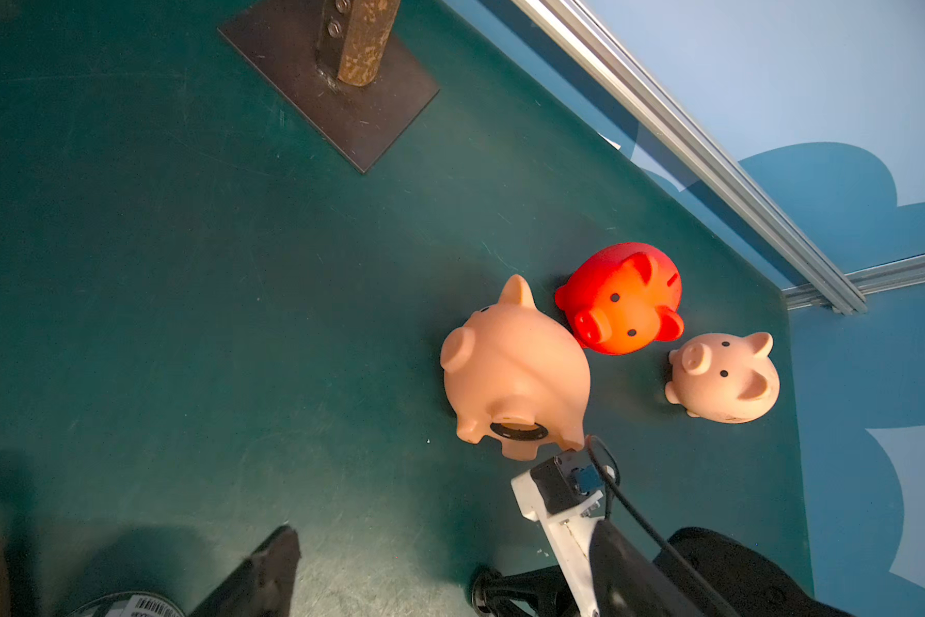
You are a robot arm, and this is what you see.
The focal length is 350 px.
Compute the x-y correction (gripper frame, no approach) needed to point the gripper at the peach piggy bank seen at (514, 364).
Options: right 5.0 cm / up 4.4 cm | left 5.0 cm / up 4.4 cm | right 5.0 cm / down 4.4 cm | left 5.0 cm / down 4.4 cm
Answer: right 5.0 cm / down 4.4 cm
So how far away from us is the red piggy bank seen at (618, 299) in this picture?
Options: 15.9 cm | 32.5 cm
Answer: 32.5 cm
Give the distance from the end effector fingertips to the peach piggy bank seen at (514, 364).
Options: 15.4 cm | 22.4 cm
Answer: 15.4 cm
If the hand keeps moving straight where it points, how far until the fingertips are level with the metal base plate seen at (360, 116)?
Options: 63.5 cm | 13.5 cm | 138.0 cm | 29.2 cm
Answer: 29.2 cm
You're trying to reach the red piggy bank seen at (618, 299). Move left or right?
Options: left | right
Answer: right
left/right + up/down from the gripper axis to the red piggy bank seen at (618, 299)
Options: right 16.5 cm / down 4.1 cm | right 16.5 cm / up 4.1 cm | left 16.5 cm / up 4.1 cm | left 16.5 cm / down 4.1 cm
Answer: right 16.5 cm / down 4.1 cm
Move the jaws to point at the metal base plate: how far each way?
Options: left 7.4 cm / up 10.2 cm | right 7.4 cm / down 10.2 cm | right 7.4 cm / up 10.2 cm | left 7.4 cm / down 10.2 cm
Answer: left 7.4 cm / up 10.2 cm
